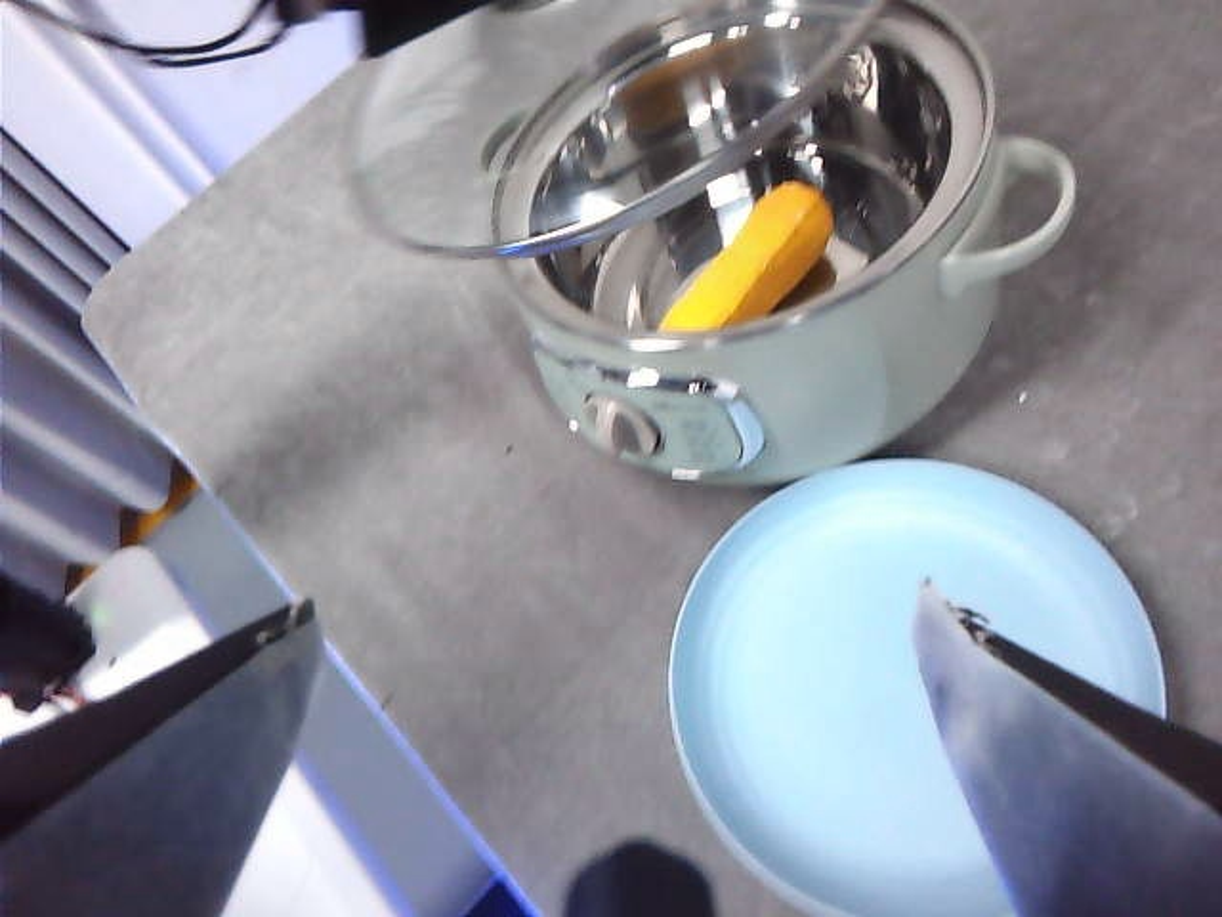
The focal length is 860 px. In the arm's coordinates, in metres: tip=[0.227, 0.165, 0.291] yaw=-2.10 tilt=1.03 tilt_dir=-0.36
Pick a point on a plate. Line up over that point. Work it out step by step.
Plate: pixel (812, 759)
Where the gripper would land: (798, 915)
Error right in the picture ≈ 0.013 m
Error up in the picture ≈ 0.060 m
Picture right, in the arm's axes = (cos(yaw), sin(yaw)) = (cos(-2.10), sin(-2.10)) = (-0.505, -0.863)
Picture up, in the arm's axes = (-sin(yaw), cos(yaw)) = (0.863, -0.505)
Move = error right × picture right + error up × picture up = 0.013 × (-0.505, -0.863) + 0.060 × (0.863, -0.505) = (0.045, -0.042) m
Goal = tip + move = (0.227, 0.165) + (0.045, -0.042) = (0.272, 0.123) m
Length of the move = √(0.045² + (-0.042)²) = 0.062 m
Already lined up (within 0.02 m)? 0.062 ≥ 0.02, so no
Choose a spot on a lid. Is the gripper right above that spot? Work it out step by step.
Lid: pixel (600, 106)
Where the gripper would land: (798, 915)
Error right in the picture ≈ -0.052 m
Error up in the picture ≈ 0.376 m
Picture right, in the arm's axes = (cos(yaw), sin(yaw)) = (cos(-2.10), sin(-2.10)) = (-0.505, -0.863)
Picture up, in the arm's axes = (-sin(yaw), cos(yaw)) = (0.863, -0.505)
Move = error right × picture right + error up × picture up = -0.052 × (-0.505, -0.863) + 0.376 × (0.863, -0.505) = (0.351, -0.145) m
Goal = tip + move = (0.227, 0.165) + (0.351, -0.145) = (0.578, 0.020) m
Length of the move = √(0.351² + (-0.145)²) = 0.380 m
Lined up (within 0.02 m)? 0.380 ≥ 0.02, so no
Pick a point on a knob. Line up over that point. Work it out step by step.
Knob: pixel (621, 428)
Where the gripper would land: (798, 915)
Error right in the picture ≈ -0.051 m
Error up in the picture ≈ 0.188 m
Picture right, in the arm's axes = (cos(yaw), sin(yaw)) = (cos(-2.10), sin(-2.10)) = (-0.505, -0.863)
Picture up, in the arm's axes = (-sin(yaw), cos(yaw)) = (0.863, -0.505)
Move = error right × picture right + error up × picture up = -0.051 × (-0.505, -0.863) + 0.188 × (0.863, -0.505) = (0.188, -0.051) m
Goal = tip + move = (0.227, 0.165) + (0.188, -0.051) = (0.415, 0.114) m
Length of the move = √(0.188² + (-0.051)²) = 0.195 m
Already lined up (within 0.02 m)? 0.195 ≥ 0.02, so no
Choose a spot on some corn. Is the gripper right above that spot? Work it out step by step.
Corn: pixel (783, 237)
Where the gripper would land: (798, 915)
Error right in the picture ≈ 0.035 m
Error up in the picture ≈ 0.283 m
Picture right, in the arm's axes = (cos(yaw), sin(yaw)) = (cos(-2.10), sin(-2.10)) = (-0.505, -0.863)
Picture up, in the arm's axes = (-sin(yaw), cos(yaw)) = (0.863, -0.505)
Move = error right × picture right + error up × picture up = 0.035 × (-0.505, -0.863) + 0.283 × (0.863, -0.505) = (0.227, -0.173) m
Goal = tip + move = (0.227, 0.165) + (0.227, -0.173) = (0.454, -0.008) m
Length of the move = √(0.227² + (-0.173)²) = 0.285 m
Lined up (within 0.02 m)? 0.285 ≥ 0.02, so no
